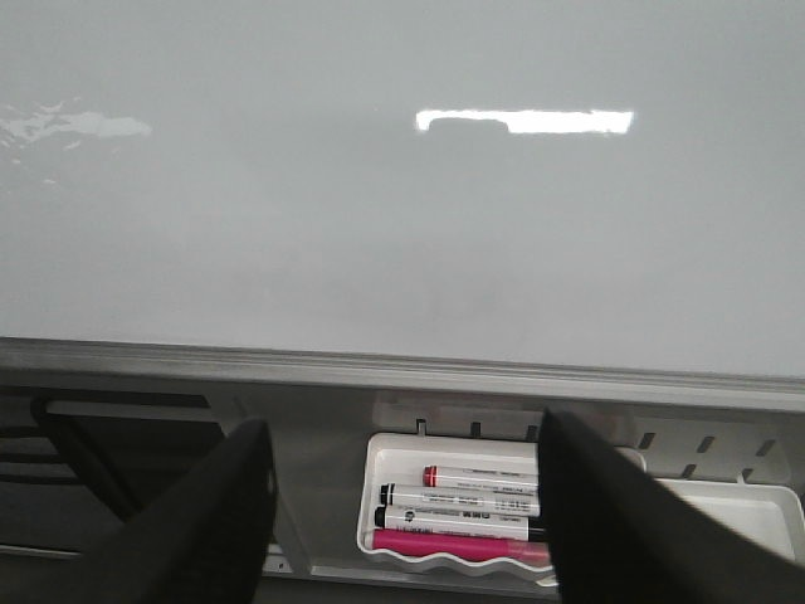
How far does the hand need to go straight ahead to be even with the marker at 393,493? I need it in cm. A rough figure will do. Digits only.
26
